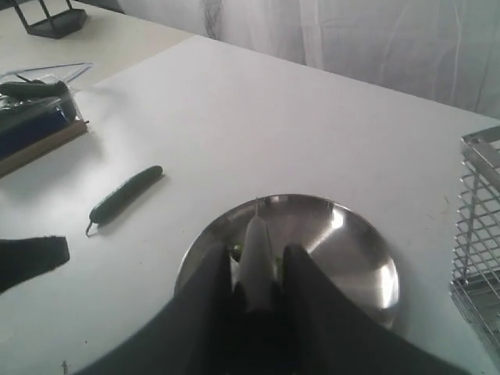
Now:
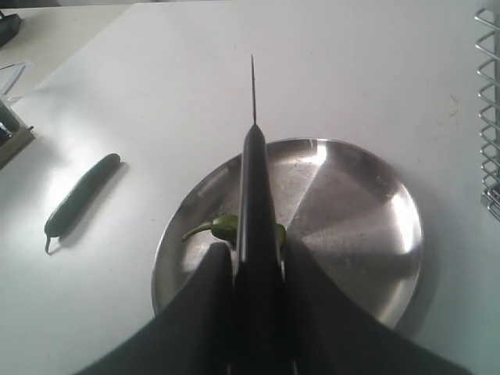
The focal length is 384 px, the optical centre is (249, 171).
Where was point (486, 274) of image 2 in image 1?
[438, 342]
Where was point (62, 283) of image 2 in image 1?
[97, 263]
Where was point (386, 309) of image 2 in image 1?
hidden
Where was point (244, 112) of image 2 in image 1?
[275, 162]
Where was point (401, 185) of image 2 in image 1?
[390, 259]
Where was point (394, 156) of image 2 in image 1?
[390, 234]
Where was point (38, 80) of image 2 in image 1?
[96, 79]
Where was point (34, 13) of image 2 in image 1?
[100, 13]
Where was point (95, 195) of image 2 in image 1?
[136, 197]
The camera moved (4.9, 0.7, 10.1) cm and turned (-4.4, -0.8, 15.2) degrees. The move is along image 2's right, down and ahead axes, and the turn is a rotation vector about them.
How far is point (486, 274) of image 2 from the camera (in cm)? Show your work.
In image 1: (438, 342)
Lens distortion: small
With the camera's turn undone = (438, 342) rotated by (4.4, 0.8, -15.2) degrees = (474, 255)
Shift in y = 255 - 274 = -19 px
Pixels from centre = 255 - 171 = 84 px
Depth = (focal length * move down - pixels from centre * move ahead) / shift = (384 * 0.7 - 84 * 10.1) / (-19) = (268.8 - 848.4) / (-19) = -579.6 / (-19) = 30.5 cm
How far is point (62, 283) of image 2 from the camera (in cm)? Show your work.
In image 1: (97, 263)
Lens distortion: small
With the camera's turn undone = (97, 263) rotated by (4.4, 0.8, -15.2) degrees = (131, 267)
Shift in x = 131 - 62 = 69 px
Pixels from centre = 131 - 249 = -118 px
Depth = (focal length * move right - pixels from centre * move ahead) / shift = (384 * 4.9 - (-118) * 10.1) / 69 = (1881.6 - (-1191.8)) / 69 = 3073.4 / 69 = 44.5 cm
